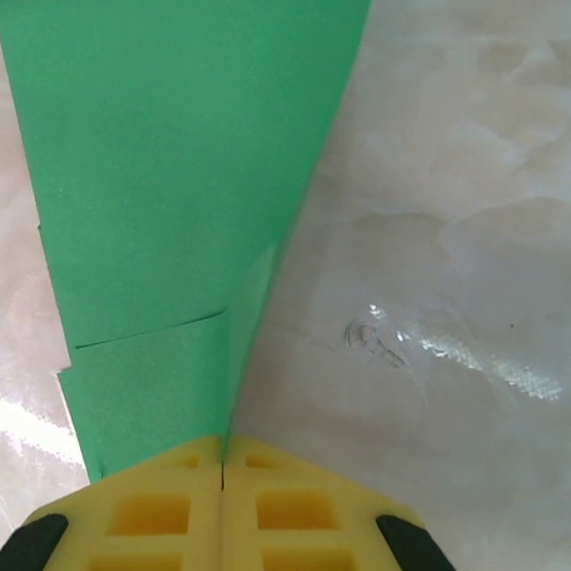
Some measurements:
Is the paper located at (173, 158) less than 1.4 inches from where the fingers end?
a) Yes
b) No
b
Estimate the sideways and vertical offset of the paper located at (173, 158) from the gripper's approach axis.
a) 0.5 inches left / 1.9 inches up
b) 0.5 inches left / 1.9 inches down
a
